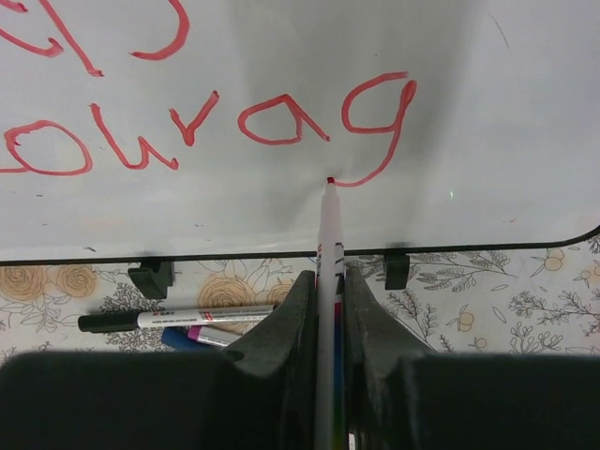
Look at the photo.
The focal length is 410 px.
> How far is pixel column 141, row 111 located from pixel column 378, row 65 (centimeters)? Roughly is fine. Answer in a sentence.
They're about 9 cm apart.
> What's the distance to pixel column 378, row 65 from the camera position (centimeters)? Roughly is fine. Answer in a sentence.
Pixel column 378, row 65 sits about 13 cm away.
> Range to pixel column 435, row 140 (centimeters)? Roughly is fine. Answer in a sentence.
Pixel column 435, row 140 sits about 16 cm away.
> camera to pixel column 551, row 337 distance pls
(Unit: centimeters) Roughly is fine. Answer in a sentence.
The camera is 25 cm from pixel column 551, row 337.
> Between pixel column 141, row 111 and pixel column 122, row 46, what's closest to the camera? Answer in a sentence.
That's pixel column 122, row 46.
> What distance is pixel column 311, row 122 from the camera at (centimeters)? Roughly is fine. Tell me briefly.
16 cm.
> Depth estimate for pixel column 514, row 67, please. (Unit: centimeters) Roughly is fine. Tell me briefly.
Close to 13 cm.
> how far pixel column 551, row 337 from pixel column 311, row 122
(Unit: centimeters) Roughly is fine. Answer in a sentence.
They're about 22 cm apart.
